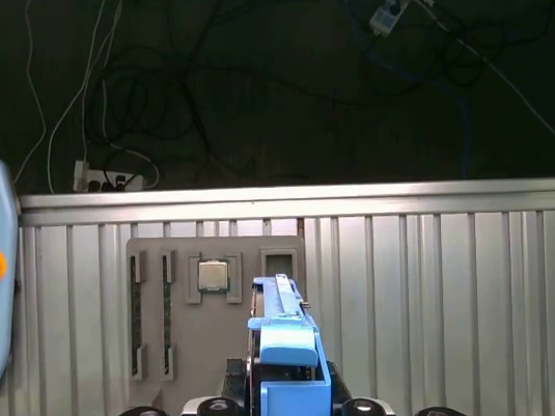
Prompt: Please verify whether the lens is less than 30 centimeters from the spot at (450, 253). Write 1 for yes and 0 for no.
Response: 0

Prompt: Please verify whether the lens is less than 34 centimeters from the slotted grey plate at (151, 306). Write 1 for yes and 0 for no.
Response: 0

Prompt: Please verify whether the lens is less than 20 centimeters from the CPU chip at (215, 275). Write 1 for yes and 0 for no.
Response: 0

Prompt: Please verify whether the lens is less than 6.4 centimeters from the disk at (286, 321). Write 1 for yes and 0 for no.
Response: 0

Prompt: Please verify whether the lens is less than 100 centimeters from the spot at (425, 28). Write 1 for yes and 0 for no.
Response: 0

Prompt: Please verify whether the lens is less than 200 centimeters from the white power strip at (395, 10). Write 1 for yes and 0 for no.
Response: 1

